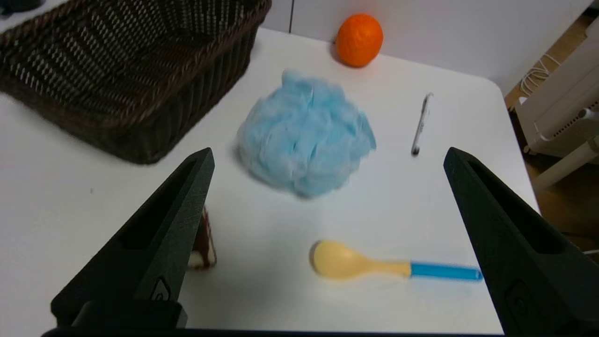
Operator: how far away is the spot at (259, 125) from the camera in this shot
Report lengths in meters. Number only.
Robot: 0.297
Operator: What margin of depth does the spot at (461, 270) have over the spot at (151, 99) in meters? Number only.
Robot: 0.043
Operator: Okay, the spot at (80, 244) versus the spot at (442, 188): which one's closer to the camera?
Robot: spot at (80, 244)
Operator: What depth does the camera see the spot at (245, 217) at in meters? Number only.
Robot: 0.330
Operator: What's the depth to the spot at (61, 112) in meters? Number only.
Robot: 0.264
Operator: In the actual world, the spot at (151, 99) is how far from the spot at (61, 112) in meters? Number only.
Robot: 0.076
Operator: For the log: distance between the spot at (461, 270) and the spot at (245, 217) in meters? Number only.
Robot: 0.236
